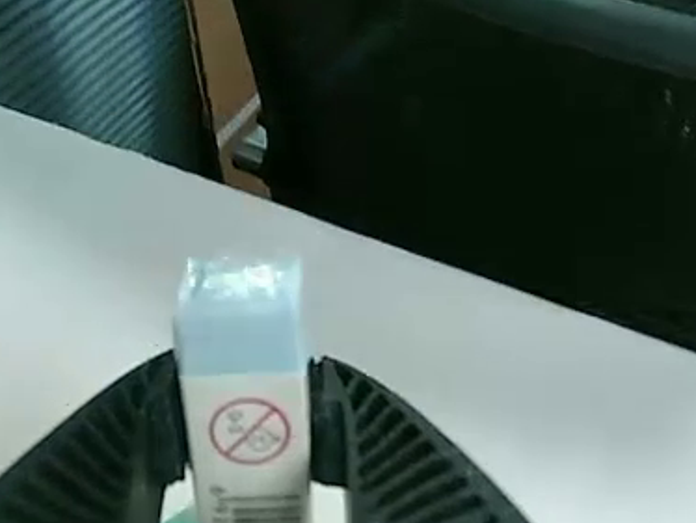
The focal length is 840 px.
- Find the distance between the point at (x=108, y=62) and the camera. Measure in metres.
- Approx. 1.156 m.
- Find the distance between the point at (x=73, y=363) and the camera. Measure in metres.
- Approx. 0.416 m.
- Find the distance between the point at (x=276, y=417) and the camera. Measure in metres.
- Approx. 0.124 m.
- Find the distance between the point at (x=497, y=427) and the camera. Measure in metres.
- Approx. 0.411 m.
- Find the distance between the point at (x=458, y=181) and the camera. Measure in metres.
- Approx. 0.546 m.
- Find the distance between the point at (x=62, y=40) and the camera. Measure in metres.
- Approx. 1.055 m.
